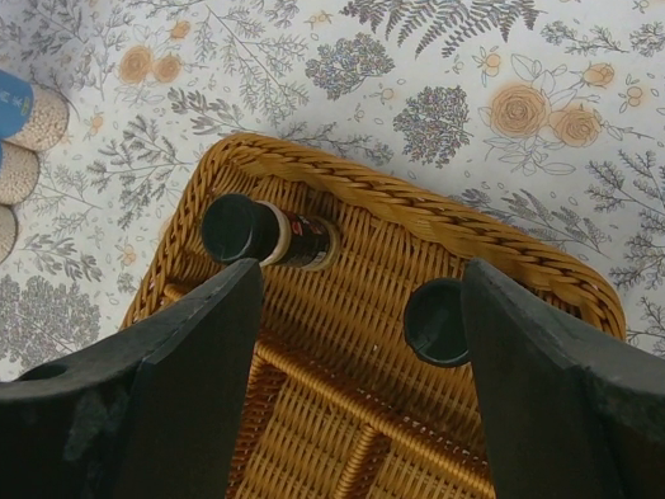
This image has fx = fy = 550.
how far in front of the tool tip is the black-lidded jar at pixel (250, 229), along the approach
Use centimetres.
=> 10
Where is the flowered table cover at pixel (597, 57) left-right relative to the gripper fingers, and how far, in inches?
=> 6 right
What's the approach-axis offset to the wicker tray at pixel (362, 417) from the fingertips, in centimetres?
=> 2
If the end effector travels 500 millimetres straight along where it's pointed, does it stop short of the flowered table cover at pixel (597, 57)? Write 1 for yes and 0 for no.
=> 0
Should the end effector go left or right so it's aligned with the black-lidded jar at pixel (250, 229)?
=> left
